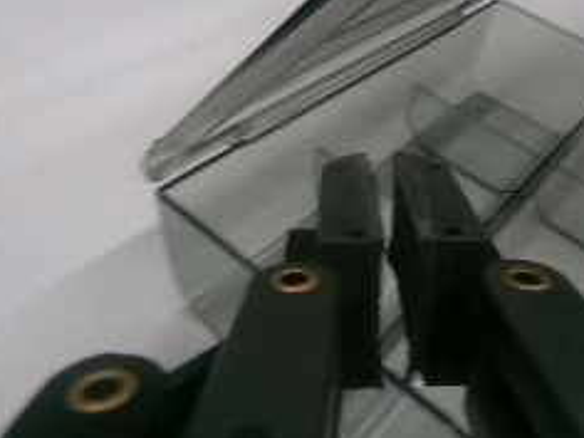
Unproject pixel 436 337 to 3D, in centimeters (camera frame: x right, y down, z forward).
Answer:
(2.3, 1.9, 8.2)

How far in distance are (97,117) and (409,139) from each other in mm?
126

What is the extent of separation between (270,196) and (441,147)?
0.280ft

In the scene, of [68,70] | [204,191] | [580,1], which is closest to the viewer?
[204,191]

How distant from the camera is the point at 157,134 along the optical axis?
0.715ft

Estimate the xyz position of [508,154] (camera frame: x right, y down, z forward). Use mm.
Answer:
(90, -27, 215)

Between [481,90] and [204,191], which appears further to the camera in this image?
[481,90]

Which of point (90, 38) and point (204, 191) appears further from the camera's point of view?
point (90, 38)

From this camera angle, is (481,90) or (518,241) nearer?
(518,241)

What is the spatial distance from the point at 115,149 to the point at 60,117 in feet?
0.095

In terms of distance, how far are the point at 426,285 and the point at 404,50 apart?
13.6 cm

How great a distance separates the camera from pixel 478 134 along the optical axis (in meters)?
0.212

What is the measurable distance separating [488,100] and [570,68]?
0.138 feet

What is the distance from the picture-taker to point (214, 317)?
0.158 m

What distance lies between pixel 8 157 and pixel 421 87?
0.509 feet

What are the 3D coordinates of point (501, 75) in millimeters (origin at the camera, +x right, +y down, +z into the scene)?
(98, -68, 245)

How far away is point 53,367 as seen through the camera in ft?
0.493

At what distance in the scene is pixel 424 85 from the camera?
8.73 inches

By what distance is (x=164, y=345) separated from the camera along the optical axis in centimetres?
15.7

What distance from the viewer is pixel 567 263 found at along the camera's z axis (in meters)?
0.189

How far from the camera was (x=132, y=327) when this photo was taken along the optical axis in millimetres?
160

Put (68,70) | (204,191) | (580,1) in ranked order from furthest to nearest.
(580,1) > (68,70) > (204,191)

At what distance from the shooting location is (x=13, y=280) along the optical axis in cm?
16.8
